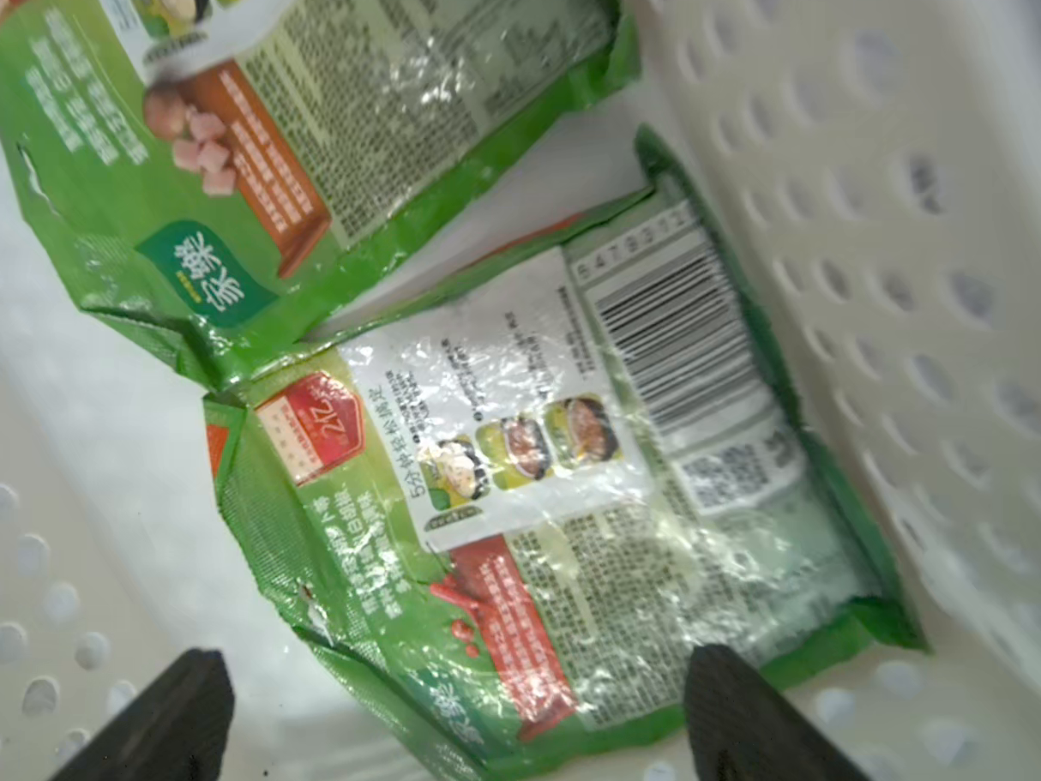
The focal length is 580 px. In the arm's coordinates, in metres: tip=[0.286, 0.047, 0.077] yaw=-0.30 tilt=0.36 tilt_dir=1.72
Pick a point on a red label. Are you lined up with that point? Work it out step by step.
Red label: at (484, 588)
Going straight down, the gripper lands at: (494, 535)
Error right in the picture ≈ -0.002 m
Error up in the picture ≈ -0.013 m
Picture right, in the arm's axes = (cos(yaw), sin(yaw)) = (cos(-0.30), sin(-0.30)) = (0.955, -0.296)
Picture up, in the arm's axes = (-sin(yaw), cos(yaw)) = (0.296, 0.955)
Move = error right × picture right + error up × picture up = -0.002 × (0.955, -0.296) + (-0.013) × (0.296, 0.955) = (-0.006, -0.012) m
New position = tip + move = (0.286, 0.047) + (-0.006, -0.012) = (0.280, 0.035) m
Distance to move = √((-0.006)² + (-0.012)²) = 0.013 m
Lined up (within 0.02 m)? 0.013 < 0.02, so yes
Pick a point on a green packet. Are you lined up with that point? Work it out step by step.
Green packet: at (279, 34)
Going straight down, the gripper lands at: (494, 535)
Error right in the picture ≈ -0.050 m
Error up in the picture ≈ 0.110 m
Picture right, in the arm's axes = (cos(yaw), sin(yaw)) = (cos(-0.30), sin(-0.30)) = (0.955, -0.296)
Picture up, in the arm's axes = (-sin(yaw), cos(yaw)) = (0.296, 0.955)
Move = error right × picture right + error up × picture up = -0.050 × (0.955, -0.296) + 0.110 × (0.296, 0.955) = (-0.015, 0.120) m
New position = tip + move = (0.286, 0.047) + (-0.015, 0.120) = (0.271, 0.167) m
Distance to move = √((-0.015)² + 0.120²) = 0.121 m
Lined up (within 0.02 m)? 0.121 ≥ 0.02, so no
